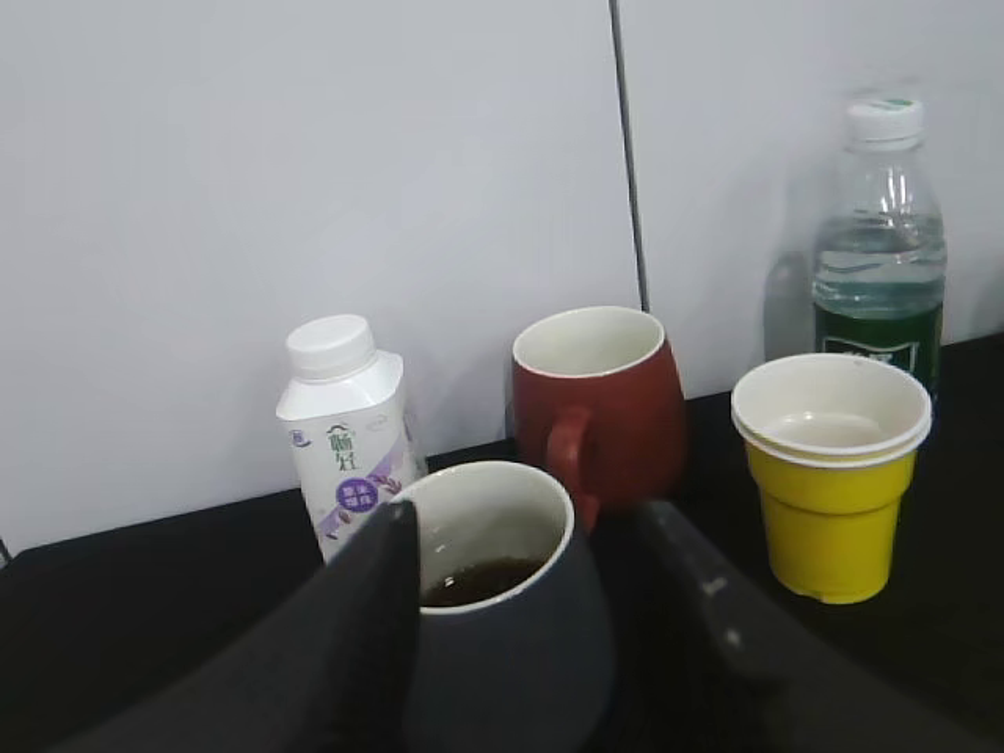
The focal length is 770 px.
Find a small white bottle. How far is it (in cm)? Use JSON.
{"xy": [347, 432], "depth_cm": 35.1}
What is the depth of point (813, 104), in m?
0.406
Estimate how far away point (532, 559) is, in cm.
30.6
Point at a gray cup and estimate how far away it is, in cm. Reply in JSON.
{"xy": [510, 667], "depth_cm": 24.4}
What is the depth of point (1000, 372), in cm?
43.3
